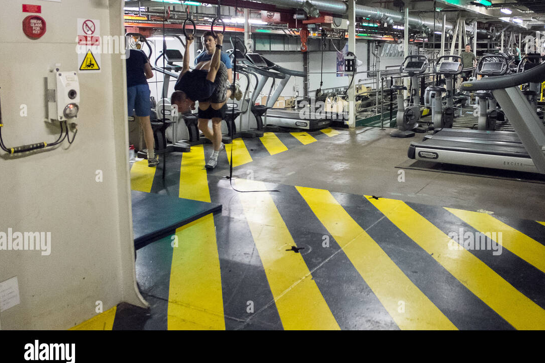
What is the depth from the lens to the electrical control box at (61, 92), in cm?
259.8
